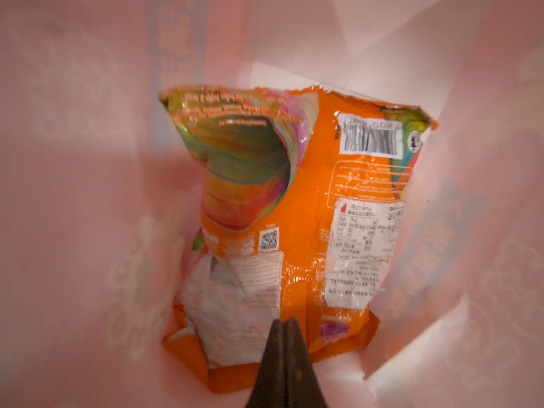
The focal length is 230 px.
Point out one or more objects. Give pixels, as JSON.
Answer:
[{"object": "orange packet", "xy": [311, 211]}]

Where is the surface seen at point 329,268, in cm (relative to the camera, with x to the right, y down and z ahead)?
(3.0, 3.1, 11.7)

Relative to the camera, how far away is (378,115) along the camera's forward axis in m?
0.105

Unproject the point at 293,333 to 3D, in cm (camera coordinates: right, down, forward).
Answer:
(0.8, 4.4, 8.4)

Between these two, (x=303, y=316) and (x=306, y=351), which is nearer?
(x=306, y=351)

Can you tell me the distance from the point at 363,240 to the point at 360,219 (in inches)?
0.40

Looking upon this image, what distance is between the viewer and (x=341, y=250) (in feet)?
0.382

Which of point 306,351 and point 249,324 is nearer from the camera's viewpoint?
point 306,351

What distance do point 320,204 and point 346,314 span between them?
0.055 metres

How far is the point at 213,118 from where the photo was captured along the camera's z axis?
8.0 centimetres

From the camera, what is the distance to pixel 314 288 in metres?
0.116

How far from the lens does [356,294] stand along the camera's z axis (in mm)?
117

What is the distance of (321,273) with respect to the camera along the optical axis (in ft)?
0.383

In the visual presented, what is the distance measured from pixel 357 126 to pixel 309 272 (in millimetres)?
70

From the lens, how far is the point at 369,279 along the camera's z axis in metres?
0.118

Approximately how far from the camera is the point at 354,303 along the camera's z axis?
11.7 centimetres

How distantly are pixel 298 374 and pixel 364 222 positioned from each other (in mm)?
75
